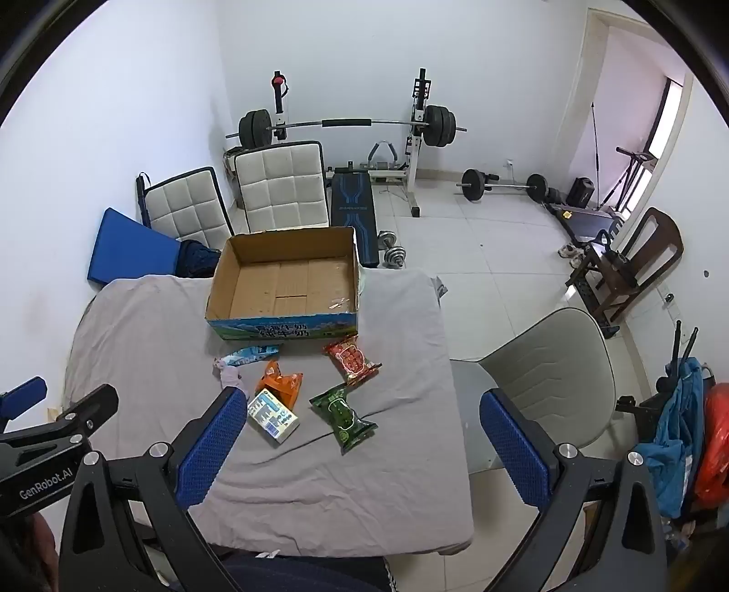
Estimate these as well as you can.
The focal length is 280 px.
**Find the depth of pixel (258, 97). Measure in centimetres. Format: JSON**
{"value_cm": 154.7}

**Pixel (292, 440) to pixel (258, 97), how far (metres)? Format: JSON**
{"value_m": 2.192}

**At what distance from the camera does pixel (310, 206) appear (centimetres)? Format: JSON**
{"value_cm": 120.2}

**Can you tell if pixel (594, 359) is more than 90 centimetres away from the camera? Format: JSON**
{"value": false}

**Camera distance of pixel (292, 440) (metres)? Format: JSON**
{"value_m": 0.487}

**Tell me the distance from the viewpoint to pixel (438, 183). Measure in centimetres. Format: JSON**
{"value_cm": 223.2}

